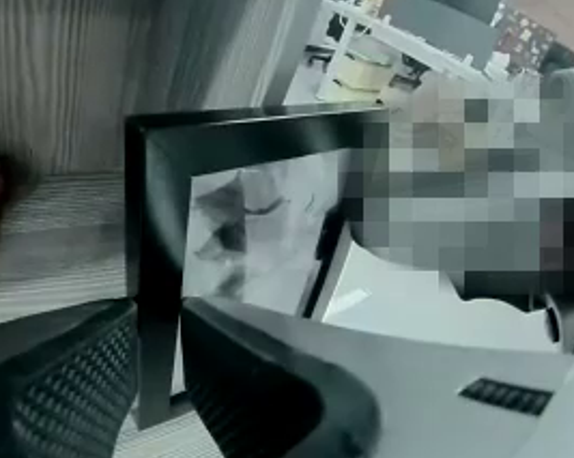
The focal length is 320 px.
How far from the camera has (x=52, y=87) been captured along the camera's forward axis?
0.544 feet

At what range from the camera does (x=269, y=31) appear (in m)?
0.11

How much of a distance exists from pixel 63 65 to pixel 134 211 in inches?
6.14

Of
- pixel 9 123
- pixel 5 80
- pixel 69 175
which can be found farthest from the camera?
pixel 69 175

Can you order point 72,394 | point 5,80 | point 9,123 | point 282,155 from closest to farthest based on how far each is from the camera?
point 72,394, point 282,155, point 5,80, point 9,123

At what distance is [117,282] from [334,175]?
0.499ft

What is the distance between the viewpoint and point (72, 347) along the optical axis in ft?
0.23

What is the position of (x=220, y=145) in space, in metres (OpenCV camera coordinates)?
(-0.020, -0.026, 0.098)

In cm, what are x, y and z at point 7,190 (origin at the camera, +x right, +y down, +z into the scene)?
(-19.4, -1.6, 17.4)

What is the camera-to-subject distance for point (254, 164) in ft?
0.36

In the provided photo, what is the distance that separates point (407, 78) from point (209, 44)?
3.29 meters

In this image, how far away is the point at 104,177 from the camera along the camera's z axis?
0.24m

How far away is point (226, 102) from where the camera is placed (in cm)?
14.1

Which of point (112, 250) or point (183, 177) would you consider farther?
point (112, 250)

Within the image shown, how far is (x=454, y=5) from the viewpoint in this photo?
1.73 meters

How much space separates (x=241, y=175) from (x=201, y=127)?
0.03 meters

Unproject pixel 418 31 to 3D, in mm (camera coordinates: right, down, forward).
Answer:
(934, -1189, 1918)

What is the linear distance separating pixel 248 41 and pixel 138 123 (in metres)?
0.07

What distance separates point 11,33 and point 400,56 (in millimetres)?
3046

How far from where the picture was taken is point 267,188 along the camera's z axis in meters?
0.12

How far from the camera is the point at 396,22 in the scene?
1993mm

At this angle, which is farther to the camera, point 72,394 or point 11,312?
point 11,312

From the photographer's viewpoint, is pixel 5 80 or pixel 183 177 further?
pixel 5 80
